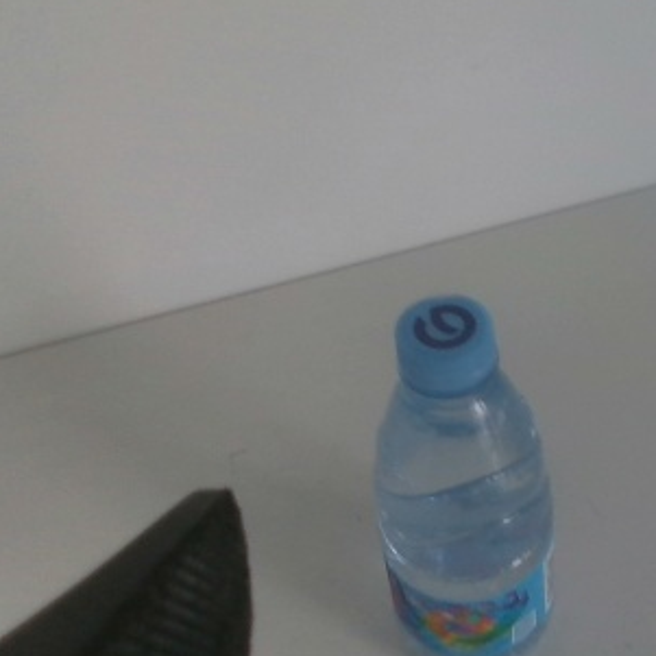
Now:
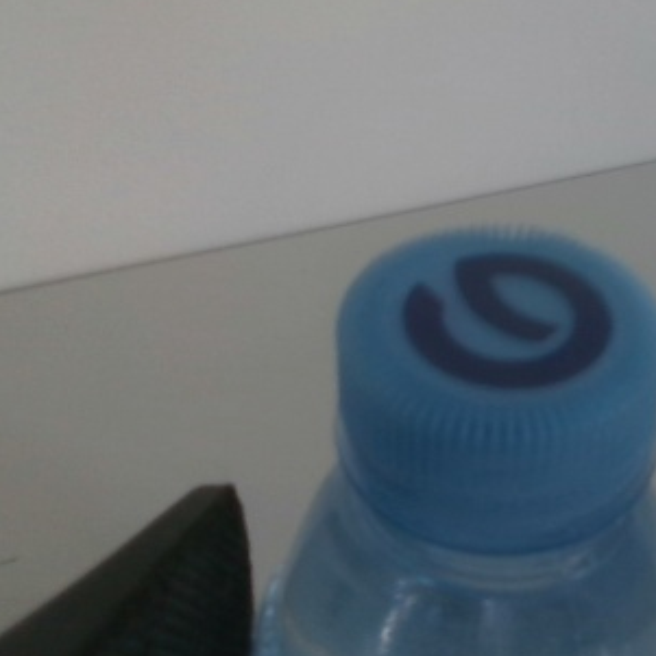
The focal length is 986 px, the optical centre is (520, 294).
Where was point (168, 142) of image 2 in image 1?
[297, 203]
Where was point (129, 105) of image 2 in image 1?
[275, 184]
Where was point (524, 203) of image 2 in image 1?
[524, 225]
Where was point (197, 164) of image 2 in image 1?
[314, 214]
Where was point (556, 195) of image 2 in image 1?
[547, 218]
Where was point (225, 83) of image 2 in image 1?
[330, 167]
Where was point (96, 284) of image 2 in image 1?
[256, 289]
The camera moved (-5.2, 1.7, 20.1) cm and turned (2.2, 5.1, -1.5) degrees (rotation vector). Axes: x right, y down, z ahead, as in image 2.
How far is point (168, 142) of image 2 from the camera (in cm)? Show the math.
Same point in image 1: (297, 203)
Lens distortion: small
Without the rotation = (297, 203) rotated by (-2.2, -5.1, 1.5) degrees = (205, 232)
Parallax in y = 232 - 142 = 90 px
Pixels from centre = 232 - 294 = -62 px
Depth = (focal length * move down - pixels from centre * move ahead) / parallax = (986 * 1.7 - (-62) * 20.1) / 90 = (1676.2 - (-1246.2)) / 90 = 2922.4 / 90 = 32.5 cm
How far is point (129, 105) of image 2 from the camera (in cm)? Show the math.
Same point in image 1: (275, 184)
Lens distortion: small
Without the rotation = (275, 184) rotated by (-2.2, -5.1, 1.5) degrees = (183, 212)
Parallax in y = 212 - 105 = 107 px
Pixels from centre = 212 - 294 = -82 px
Depth = (focal length * move down - pixels from centre * move ahead) / parallax = (986 * 1.7 - (-82) * 20.1) / 107 = (1676.2 - (-1648.2)) / 107 = 3324.4 / 107 = 31.1 cm
